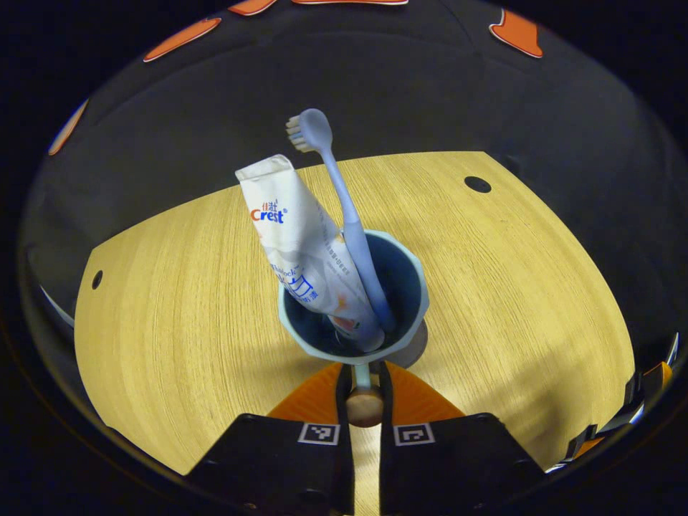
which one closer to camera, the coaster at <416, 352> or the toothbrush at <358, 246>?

the toothbrush

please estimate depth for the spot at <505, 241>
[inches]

approximately 10.8in

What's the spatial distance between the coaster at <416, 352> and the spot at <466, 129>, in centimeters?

approximately 49.6cm

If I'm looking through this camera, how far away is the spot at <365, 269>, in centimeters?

approximately 11.6cm

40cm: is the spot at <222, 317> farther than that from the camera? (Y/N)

N

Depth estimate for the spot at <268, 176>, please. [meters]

approximately 0.079m

